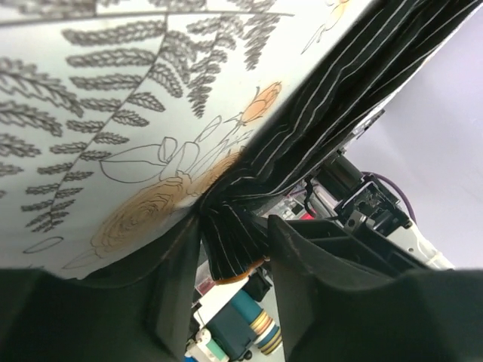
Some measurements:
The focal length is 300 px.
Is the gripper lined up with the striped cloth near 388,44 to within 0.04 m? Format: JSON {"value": false}
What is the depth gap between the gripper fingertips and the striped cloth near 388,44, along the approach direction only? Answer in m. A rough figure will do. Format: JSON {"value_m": 0.04}
